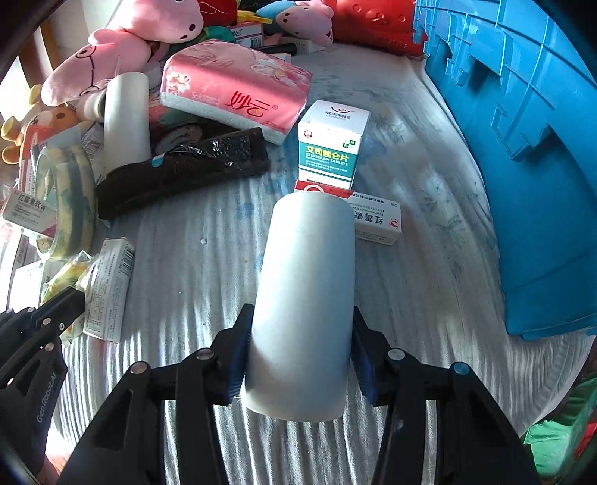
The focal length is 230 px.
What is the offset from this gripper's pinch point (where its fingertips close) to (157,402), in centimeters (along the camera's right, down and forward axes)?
(-4.8, 1.3, -7.6)

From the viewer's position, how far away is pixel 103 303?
5.41 inches

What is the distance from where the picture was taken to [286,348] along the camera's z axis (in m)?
0.08

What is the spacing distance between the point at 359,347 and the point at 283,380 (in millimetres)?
32

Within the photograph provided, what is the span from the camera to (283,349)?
0.08 metres

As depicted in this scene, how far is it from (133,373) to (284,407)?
0.06 m

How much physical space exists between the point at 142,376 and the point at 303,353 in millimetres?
59

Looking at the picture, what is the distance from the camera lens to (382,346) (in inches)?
3.12

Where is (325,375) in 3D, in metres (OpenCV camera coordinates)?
(0.010, 0.046, 0.078)

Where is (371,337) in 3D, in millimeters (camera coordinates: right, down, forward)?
(30, 34, 86)

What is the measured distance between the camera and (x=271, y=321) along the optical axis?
8.8 cm

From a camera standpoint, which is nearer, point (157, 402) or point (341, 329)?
point (157, 402)

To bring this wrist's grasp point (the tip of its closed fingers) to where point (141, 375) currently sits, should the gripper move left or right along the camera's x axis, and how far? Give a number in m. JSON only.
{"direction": "left", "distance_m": 0.054}

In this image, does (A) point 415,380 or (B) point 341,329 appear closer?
(A) point 415,380

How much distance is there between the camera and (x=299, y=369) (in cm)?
7.6

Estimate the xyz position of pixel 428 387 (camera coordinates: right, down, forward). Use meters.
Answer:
(0.043, 0.044, 0.056)

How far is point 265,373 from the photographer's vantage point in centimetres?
7.7

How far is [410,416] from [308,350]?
0.04 metres

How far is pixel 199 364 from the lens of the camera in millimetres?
64

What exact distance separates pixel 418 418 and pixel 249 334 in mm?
71

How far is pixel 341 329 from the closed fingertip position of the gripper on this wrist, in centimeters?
4.4

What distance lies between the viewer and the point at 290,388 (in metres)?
0.07

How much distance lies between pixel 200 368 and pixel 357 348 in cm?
5.9
